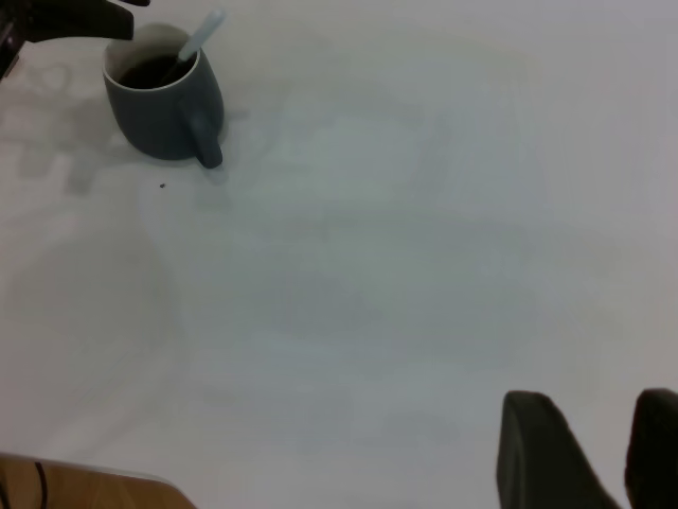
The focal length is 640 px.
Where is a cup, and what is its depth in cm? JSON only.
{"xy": [173, 122], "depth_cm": 53.9}
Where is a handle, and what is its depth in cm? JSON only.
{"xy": [203, 133], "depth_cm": 54.8}
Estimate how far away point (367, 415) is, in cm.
47.7
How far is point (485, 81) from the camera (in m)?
0.649
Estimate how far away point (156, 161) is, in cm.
58.9
